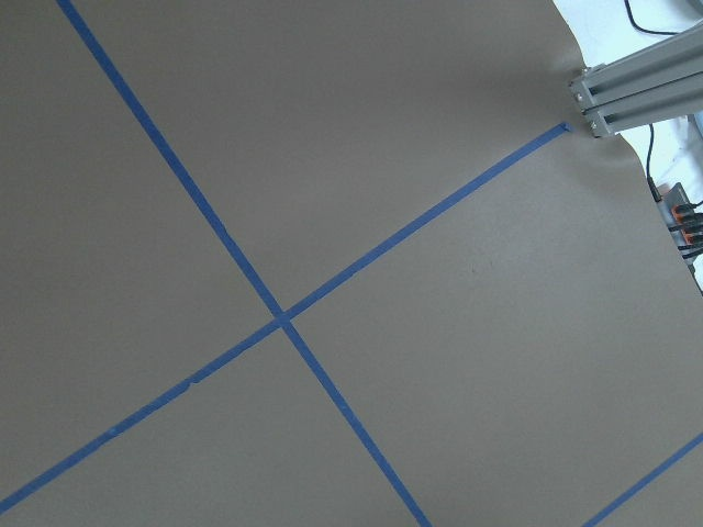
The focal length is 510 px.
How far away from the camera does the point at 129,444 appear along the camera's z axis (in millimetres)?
472

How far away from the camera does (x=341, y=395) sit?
508 millimetres

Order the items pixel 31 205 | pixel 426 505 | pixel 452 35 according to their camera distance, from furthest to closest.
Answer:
pixel 426 505 > pixel 452 35 > pixel 31 205

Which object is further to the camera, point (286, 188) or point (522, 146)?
point (522, 146)

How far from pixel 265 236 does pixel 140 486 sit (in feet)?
0.860

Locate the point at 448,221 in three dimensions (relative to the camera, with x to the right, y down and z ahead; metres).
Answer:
(0.097, -0.046, 0.514)

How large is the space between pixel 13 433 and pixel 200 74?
36.1 cm

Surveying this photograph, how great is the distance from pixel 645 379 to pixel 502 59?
383 mm

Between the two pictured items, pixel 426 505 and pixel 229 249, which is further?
pixel 426 505

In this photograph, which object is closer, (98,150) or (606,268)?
(98,150)

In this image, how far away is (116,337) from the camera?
1.518 ft

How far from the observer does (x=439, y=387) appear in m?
0.527

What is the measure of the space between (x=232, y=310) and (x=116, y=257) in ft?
0.367

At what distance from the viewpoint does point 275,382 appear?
0.494 m

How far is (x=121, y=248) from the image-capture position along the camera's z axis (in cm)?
45.7

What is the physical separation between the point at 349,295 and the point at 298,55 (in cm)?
23.1

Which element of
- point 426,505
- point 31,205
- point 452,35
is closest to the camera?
point 31,205

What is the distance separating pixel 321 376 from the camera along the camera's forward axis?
50.2 centimetres

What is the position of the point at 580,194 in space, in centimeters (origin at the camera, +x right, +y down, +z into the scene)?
(24.0, -7.5, 53.8)

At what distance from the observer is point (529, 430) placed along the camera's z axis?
1.806ft

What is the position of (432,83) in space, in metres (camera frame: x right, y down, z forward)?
(0.078, -0.178, 0.499)

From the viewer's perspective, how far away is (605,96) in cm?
48.5

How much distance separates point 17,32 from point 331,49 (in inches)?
10.54
